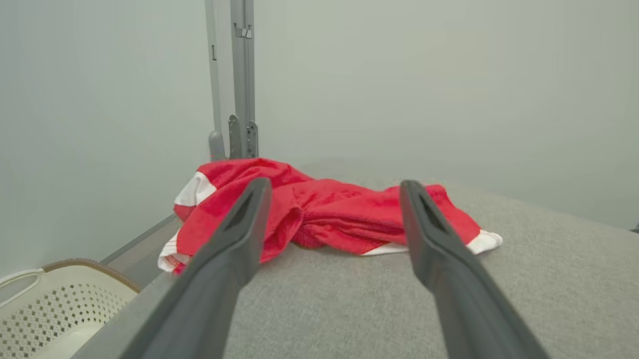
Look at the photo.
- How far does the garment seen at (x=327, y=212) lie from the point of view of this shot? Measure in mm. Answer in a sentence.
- The garment seen at (x=327, y=212) sits about 327 mm away.
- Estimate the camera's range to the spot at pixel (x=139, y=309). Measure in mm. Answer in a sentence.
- I'd say 278 mm.
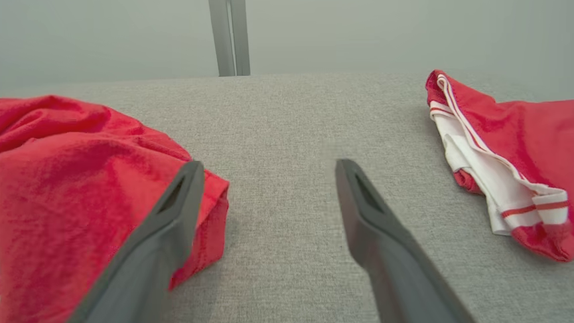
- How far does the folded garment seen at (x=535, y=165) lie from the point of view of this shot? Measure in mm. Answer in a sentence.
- The folded garment seen at (x=535, y=165) sits about 248 mm away.
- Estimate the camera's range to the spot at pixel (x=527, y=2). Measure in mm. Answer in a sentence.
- I'd say 681 mm.
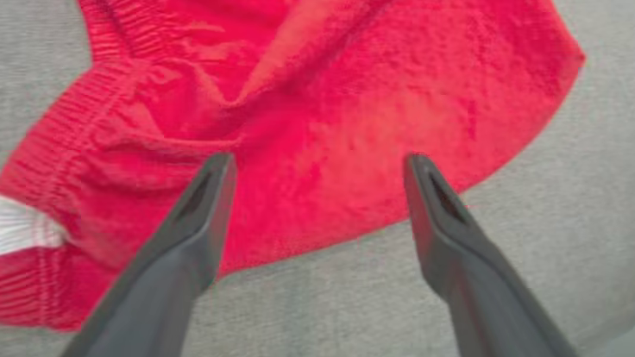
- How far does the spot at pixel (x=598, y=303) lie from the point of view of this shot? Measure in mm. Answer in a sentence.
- The spot at pixel (x=598, y=303) sits about 252 mm away.
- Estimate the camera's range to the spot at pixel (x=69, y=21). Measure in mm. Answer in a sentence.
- I'd say 181 mm.
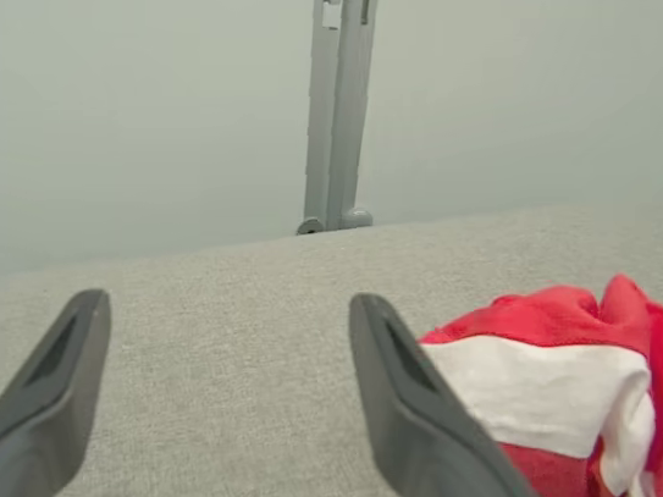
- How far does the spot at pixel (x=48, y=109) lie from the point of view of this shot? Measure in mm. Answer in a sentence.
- The spot at pixel (x=48, y=109) sits about 604 mm away.
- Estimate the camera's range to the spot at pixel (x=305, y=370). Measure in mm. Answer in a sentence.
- I'd say 301 mm.
